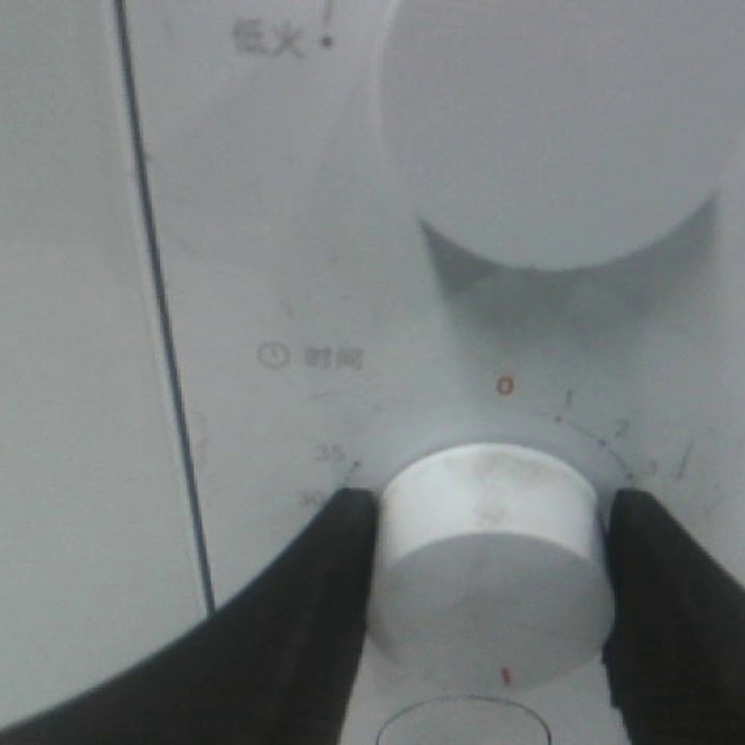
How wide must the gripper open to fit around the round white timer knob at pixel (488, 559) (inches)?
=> Somewhere near 1.3 in.
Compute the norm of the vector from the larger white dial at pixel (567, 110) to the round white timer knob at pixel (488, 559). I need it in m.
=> My estimate is 0.061 m.
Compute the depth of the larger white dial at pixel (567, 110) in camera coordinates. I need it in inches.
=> The depth is 2.9 in.
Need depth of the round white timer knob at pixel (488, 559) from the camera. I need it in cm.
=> Roughly 10.6 cm from the viewpoint.
